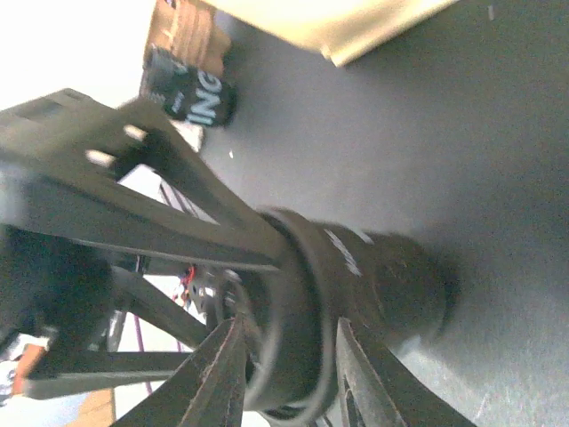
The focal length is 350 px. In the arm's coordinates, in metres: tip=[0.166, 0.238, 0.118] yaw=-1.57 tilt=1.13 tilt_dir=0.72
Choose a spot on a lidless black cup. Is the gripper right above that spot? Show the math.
Lidless black cup: at (194, 97)
Spot straight below the gripper: (496, 328)
Gap right in the image ≈ -0.284 m
Gap up in the image ≈ 0.269 m
Image right, in the arm's axes = (cos(yaw), sin(yaw)) = (cos(-1.57), sin(-1.57)) = (0.001, -1.000)
Image up, in the arm's axes = (-sin(yaw), cos(yaw)) = (1.000, 0.001)
Move = gap right × image right + gap up × image up = -0.284 × (0.001, -1.000) + 0.269 × (1.000, 0.001) = (0.269, 0.284) m
New position = tip + move = (0.166, 0.238) + (0.269, 0.284) = (0.435, 0.522) m
Distance to move = √(0.269² + 0.284²) = 0.391 m
Lined up (within 0.02 m)? 0.391 ≥ 0.02, so no
